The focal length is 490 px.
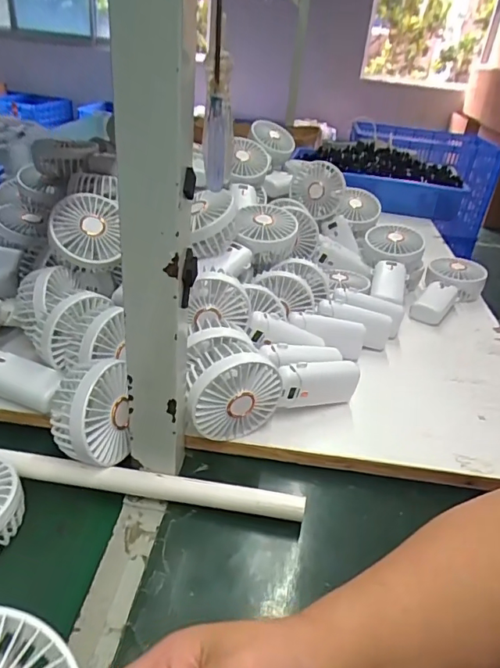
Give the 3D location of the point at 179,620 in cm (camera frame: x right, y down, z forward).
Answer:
(-4.8, 19.4, 33.2)

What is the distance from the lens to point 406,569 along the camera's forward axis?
12.20 inches

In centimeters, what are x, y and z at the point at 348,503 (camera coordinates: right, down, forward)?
(8.8, 15.0, 43.6)

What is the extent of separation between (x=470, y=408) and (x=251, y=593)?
31.7 cm

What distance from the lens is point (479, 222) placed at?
237.9 cm

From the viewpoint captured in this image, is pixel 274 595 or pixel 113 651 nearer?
pixel 113 651

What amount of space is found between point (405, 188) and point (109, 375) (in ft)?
3.153

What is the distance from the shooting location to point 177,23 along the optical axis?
0.817ft

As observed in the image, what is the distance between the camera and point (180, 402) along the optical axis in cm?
42.5

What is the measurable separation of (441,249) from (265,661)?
0.989m

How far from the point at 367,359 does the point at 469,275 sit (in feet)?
0.906

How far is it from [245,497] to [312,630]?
152 mm

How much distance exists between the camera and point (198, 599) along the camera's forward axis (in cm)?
34.6

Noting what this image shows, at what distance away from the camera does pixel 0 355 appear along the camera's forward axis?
47.8 cm

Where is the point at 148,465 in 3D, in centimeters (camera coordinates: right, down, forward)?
(-8.6, 11.1, 41.6)

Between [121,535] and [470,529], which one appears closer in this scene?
[470,529]

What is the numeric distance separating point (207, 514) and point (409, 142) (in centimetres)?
236.2

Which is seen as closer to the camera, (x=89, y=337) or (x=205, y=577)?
(x=205, y=577)

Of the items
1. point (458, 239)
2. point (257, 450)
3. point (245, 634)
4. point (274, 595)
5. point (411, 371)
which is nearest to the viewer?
point (245, 634)

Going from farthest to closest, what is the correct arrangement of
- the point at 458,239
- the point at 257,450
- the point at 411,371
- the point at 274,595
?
the point at 458,239 > the point at 411,371 > the point at 257,450 > the point at 274,595

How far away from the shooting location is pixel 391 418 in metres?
0.506

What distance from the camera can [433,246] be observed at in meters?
1.061

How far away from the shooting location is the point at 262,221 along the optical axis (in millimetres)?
604
